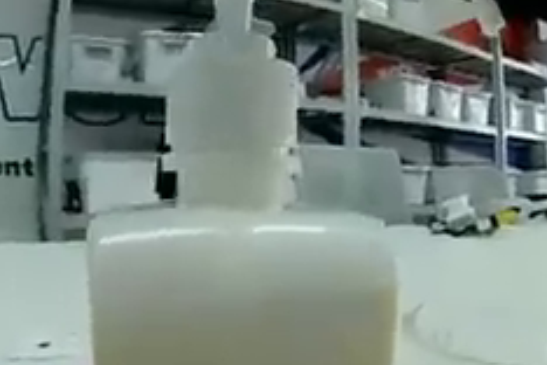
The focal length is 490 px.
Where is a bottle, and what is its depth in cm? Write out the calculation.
Location: (244, 312)
Edges: (89, 293), (393, 276)
Size in the image = √((393 - 89)² + (293 - 276)²) = 304 px
Actual size ≈ 5.7 cm
Depth = focal length × actual size / size in the image = 490 × 5.7 / 304 = 9.2 cm
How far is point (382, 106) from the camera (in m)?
2.858
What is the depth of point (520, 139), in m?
3.505
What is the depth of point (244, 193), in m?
0.103
